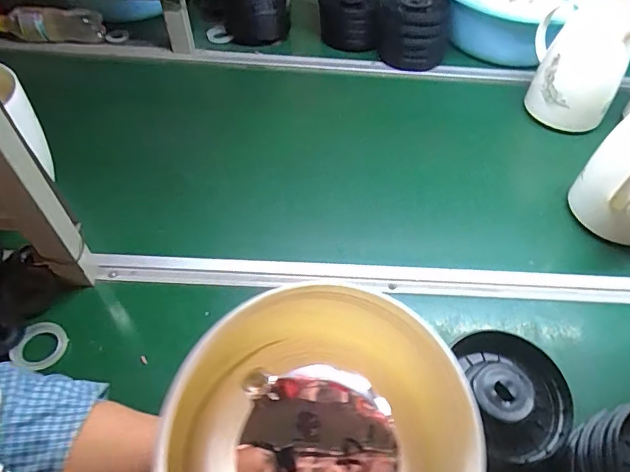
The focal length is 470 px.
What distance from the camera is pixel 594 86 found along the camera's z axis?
0.761m

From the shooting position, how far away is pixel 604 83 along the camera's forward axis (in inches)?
29.77

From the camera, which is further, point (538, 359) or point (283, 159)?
point (283, 159)

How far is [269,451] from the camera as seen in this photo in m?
0.251

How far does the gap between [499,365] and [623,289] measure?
0.271m

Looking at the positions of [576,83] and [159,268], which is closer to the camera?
[159,268]

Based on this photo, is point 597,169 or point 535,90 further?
point 535,90

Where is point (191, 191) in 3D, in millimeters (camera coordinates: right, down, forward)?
(-215, -77, 843)

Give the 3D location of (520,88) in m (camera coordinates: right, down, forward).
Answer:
(0.387, -0.276, 0.854)

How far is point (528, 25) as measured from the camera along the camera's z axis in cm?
82.2

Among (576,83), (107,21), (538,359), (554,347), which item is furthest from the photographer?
(107,21)

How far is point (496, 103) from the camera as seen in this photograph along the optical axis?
2.708 feet

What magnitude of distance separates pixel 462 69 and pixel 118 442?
0.814 metres

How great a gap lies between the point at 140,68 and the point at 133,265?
38.0 cm

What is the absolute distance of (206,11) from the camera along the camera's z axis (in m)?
0.914

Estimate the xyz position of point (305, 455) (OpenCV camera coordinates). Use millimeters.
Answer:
(-5, 119, 253)

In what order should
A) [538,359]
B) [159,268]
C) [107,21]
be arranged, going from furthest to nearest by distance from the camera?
[107,21], [159,268], [538,359]

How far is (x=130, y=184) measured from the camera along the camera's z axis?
844 mm

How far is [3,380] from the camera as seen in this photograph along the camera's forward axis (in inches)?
14.47

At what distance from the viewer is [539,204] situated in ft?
2.516

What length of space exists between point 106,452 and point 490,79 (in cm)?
81.6

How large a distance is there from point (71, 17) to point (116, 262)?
47.1 centimetres

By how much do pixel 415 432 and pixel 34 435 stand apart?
10.61 inches
